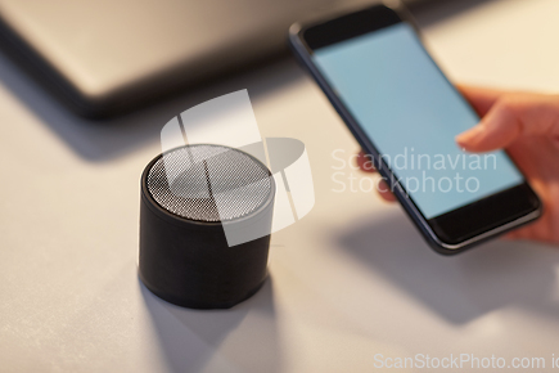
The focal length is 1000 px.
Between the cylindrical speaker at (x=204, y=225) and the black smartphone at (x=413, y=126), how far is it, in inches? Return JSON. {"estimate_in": 5.0}
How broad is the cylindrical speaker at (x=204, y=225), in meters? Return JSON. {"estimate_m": 0.066}
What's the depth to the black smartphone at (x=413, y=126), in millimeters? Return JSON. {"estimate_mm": 473}
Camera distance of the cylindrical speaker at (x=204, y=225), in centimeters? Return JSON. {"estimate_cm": 39.2}
